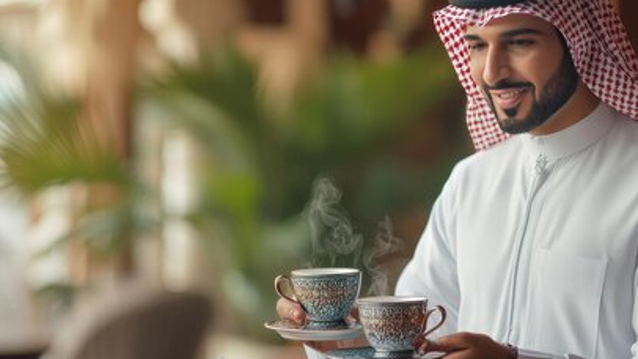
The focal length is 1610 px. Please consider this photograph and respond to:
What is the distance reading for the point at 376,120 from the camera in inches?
289

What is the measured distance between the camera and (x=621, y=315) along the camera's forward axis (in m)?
2.51

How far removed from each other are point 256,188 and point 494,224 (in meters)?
4.70

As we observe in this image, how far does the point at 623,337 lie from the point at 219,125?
17.2ft

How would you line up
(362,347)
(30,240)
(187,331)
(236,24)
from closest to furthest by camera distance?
(362,347)
(187,331)
(236,24)
(30,240)

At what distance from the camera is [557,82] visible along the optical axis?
2541 mm

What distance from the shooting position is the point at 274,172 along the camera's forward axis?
7.52m

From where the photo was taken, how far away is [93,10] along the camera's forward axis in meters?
11.5

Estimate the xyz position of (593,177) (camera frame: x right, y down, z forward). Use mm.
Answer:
(446, -4, 2615)

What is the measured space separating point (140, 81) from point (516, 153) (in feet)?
16.8

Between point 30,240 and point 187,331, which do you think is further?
point 30,240

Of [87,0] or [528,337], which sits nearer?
[528,337]

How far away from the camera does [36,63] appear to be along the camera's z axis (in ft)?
32.1

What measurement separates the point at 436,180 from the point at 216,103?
1091 millimetres

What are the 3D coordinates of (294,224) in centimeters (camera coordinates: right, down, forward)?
(-11, 20, 733)

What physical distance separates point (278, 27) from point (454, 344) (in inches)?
392

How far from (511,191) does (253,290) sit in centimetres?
462

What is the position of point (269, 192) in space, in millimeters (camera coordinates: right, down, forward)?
(-231, 62, 7538)

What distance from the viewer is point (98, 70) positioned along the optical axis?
1142cm

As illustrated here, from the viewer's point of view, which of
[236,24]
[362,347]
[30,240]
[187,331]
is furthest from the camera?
[30,240]

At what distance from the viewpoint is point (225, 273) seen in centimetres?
755

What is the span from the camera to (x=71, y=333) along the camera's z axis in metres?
7.09

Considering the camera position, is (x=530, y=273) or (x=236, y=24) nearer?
(x=530, y=273)
